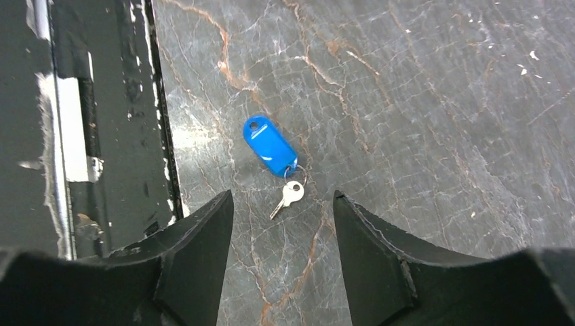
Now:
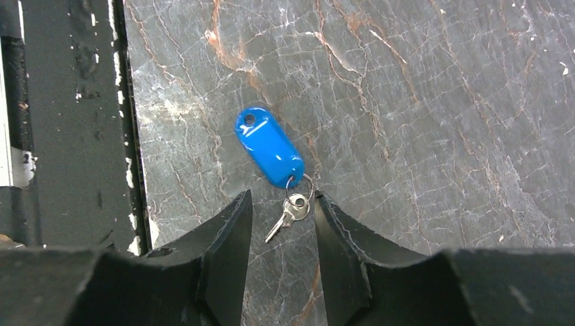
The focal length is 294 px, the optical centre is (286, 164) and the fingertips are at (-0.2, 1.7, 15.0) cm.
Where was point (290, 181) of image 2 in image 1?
[287, 171]
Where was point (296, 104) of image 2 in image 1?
[290, 112]
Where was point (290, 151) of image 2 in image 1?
[287, 149]
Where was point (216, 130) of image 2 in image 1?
[229, 135]
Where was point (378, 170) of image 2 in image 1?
[359, 161]
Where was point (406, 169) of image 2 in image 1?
[384, 159]
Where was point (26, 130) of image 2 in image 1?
[94, 142]
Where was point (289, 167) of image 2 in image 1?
[286, 161]
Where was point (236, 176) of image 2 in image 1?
[245, 169]
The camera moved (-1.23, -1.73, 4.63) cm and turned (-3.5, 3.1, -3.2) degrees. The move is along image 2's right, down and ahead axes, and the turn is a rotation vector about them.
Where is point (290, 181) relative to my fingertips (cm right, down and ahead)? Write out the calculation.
Match in image 1: (287, 171)
Lens distortion: small
Without the rotation = (287, 171) rotated by (3.5, -3.1, 3.2) degrees = (271, 153)
Disparity in y = 153 − 181 = -28 px
Pixels from centre = 153 − 164 = -11 px
Depth = (focal length × move down − pixels from centre × move ahead) ÷ disparity = (294 × (-1.73) − (-11) × 4.63) ÷ (-28) = (-508.62 − (-50.93)) ÷ (-28) = -457.69 ÷ (-28) = 16.3 cm
Right of the camera = (x − centre x) × depth ÷ focal length = (290 − 286) × 16.3 ÷ 294 = 0.2 cm
Down from the camera = (y − centre y) × depth ÷ focal length = (181 − 164) × 16.3 ÷ 294 = 0.9 cm
From the fingertips = (right, down, depth) − fingertips = (0.2, 0.9, 16.3) − (-0.2, 1.7, 15.0) = (0.4, -0.8, 1.3) cm
If I closed now, would that point be between the fingertips? maybe
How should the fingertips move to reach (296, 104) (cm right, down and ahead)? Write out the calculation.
Match in image 1: (290, 112)
Lens distortion: small
Without the rotation = (290, 112) rotated by (3.5, -3.1, 3.2) degrees = (277, 93)
Disparity in x = 277 − 296 = -19 px
Pixels from centre = 277 − 286 = -9 px
Depth = (focal length × move right − pixels from centre × move ahead) ÷ disparity = (294 × (-1.23) − (-9) × 4.63) ÷ (-19) = (-361.62 − (-41.67)) ÷ (-19) = -319.95 ÷ (-19) = 16.8 cm
Right of the camera = (x − centre x) × depth ÷ focal length = (296 − 286) × 16.8 ÷ 294 = 0.6 cm
Down from the camera = (y − centre y) × depth ÷ focal length = (104 − 164) × 16.8 ÷ 294 = -3.4 cm
From the fingertips = (right, down, depth) − fingertips = (0.6, -3.4, 16.8) − (-0.2, 1.7, 15.0) = (0.8, -5.1, 1.8) cm
If I closed now, would that point be between the fingertips? no
